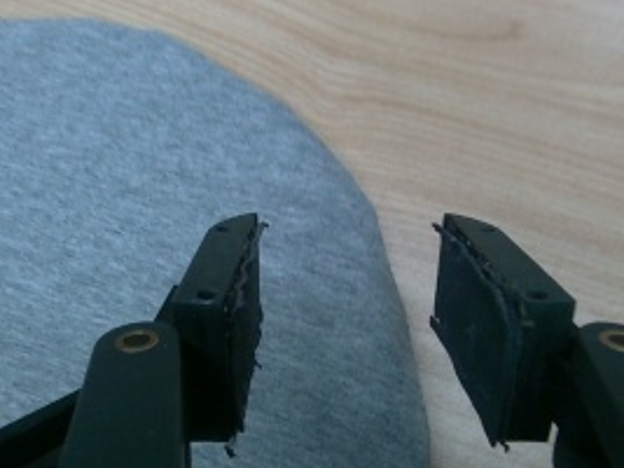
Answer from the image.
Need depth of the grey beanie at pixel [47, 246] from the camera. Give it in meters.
I'd estimate 0.14 meters.
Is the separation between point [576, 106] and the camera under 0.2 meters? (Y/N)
Y
